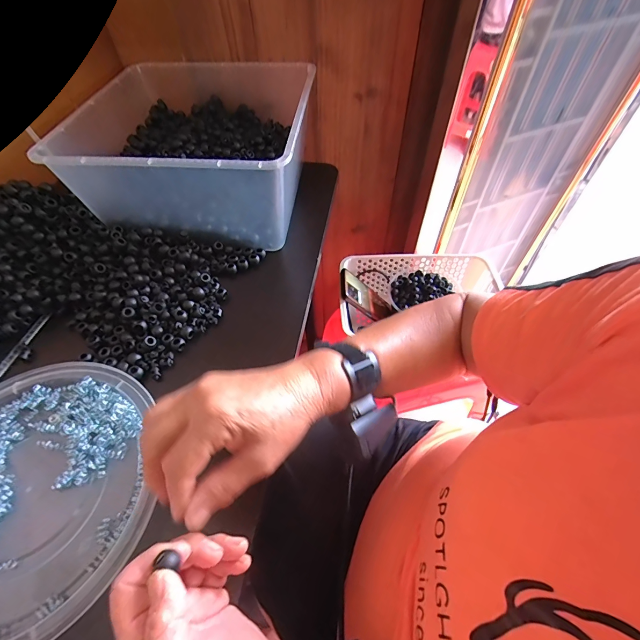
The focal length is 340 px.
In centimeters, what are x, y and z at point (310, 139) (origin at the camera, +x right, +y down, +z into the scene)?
(-1.8, -35.2, 66.5)

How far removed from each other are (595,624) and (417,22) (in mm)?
755

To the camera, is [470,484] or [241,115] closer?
[470,484]

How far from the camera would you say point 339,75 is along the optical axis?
0.599m

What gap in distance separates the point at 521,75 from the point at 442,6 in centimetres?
17.2

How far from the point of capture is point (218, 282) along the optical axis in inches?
17.51

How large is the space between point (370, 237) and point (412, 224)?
0.385 feet

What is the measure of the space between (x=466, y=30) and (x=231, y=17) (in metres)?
0.347

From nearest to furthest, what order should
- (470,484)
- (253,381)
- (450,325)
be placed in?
(470,484)
(253,381)
(450,325)

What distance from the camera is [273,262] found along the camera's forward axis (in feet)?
1.593

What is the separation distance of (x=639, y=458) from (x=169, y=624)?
249 millimetres

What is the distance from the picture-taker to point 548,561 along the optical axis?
16.6 centimetres

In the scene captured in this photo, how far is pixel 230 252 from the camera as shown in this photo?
47.0 centimetres

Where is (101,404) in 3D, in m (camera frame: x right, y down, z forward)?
(-0.219, 0.084, 0.341)

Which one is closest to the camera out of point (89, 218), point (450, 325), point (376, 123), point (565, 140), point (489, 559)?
point (489, 559)

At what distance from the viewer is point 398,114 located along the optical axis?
666 millimetres

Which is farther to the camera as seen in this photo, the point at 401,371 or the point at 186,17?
the point at 186,17

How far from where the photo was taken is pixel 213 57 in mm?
551

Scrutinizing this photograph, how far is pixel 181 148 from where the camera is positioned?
0.480 m

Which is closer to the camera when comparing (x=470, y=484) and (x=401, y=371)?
(x=470, y=484)

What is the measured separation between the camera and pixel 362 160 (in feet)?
2.375

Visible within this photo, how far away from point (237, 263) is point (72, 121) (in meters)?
0.274

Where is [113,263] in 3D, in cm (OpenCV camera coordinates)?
(-26.6, -7.2, 43.8)
